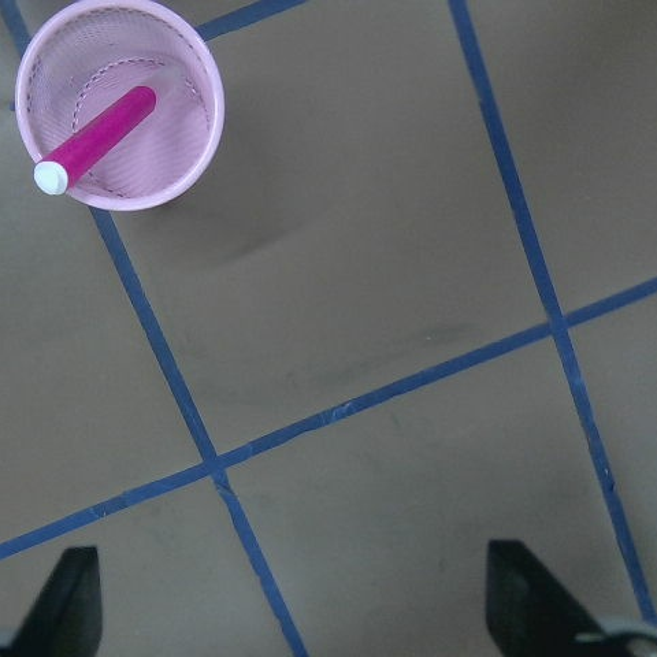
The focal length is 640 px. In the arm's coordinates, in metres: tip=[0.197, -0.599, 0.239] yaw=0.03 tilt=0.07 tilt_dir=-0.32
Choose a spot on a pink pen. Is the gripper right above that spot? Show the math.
Pink pen: pixel (70, 160)
Where the gripper would land: (237, 368)
Error right in the picture ≈ -0.075 m
Error up in the picture ≈ 0.115 m
Picture right, in the arm's axes = (cos(yaw), sin(yaw)) = (cos(0.03), sin(0.03)) = (1.000, 0.030)
Picture up, in the arm's axes = (-sin(yaw), cos(yaw)) = (-0.030, 1.000)
Move = error right · picture right + error up · picture up = -0.075 · (1.000, 0.030) + 0.115 · (-0.030, 1.000) = (-0.078, 0.113) m
Goal = tip + move = (0.197, -0.599) + (-0.078, 0.113) = (0.119, -0.486) m
Distance to move = √((-0.078)² + 0.113²) = 0.137 m
Lined up (within 0.02 m)? 0.137 ≥ 0.02, so no
